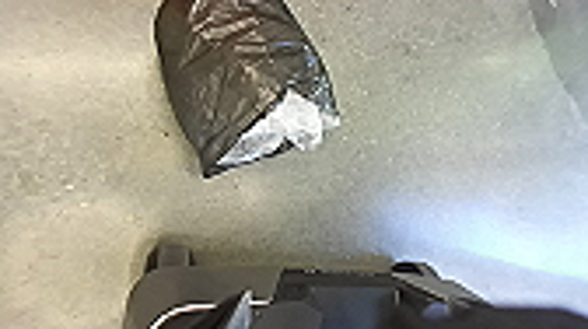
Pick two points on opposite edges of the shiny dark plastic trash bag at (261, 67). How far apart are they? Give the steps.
Real size: about 26.1 cm
Opposite edges: (168, 94), (316, 53)
Size in pixels = sqrt((316 - 168)^2 + (94 - 53)^2) = 154 px
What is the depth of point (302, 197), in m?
0.758
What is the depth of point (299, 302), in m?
0.446
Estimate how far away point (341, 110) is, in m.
0.811
